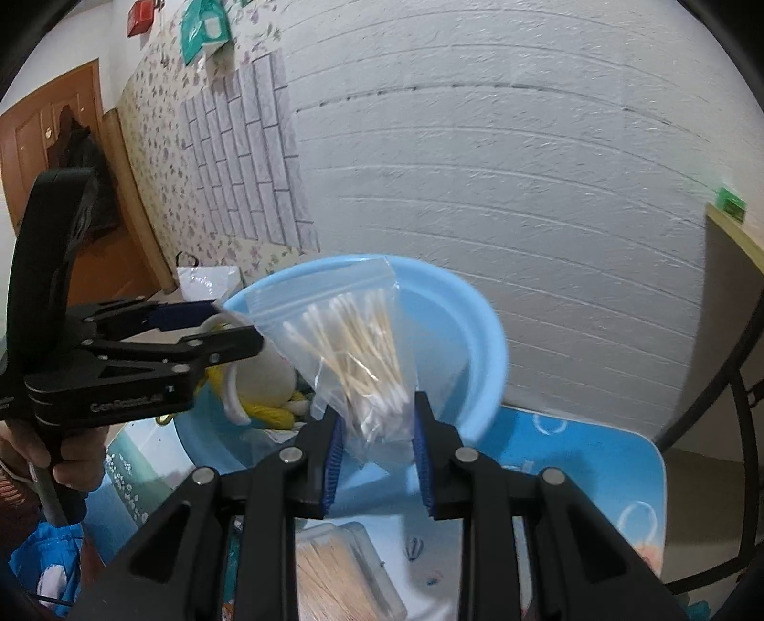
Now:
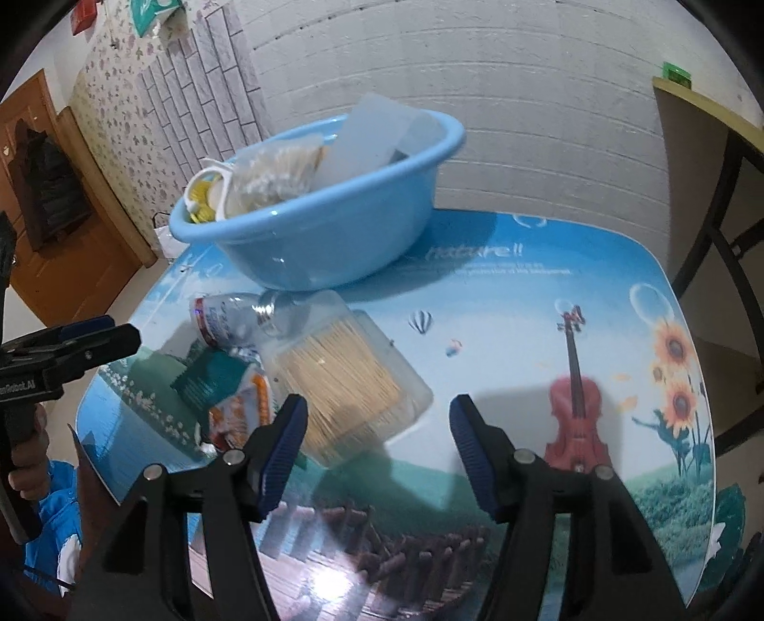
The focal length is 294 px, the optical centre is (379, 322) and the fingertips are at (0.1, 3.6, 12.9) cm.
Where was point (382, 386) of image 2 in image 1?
[366, 607]
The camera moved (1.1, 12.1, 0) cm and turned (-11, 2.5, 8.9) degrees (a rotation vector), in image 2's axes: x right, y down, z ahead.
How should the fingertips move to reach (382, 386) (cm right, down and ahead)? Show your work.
Same point in image 1: (366, 607)
Lens distortion: too large to triangulate
Depth ≈ 15.2 cm
Right of the camera = (x − centre x) × depth ÷ focal length = (382 − 379) × 15.2 ÷ 294 = 0.2 cm
Down from the camera = (y − centre y) × depth ÷ focal length = (386 − 322) × 15.2 ÷ 294 = 3.3 cm
Offset = (right, down, depth) − fingertips = (0.2, 3.3, 15.2) − (0.1, 3.6, 12.9) = (0.1, -0.3, 2.3) cm
Is that point where the fingertips would close? no
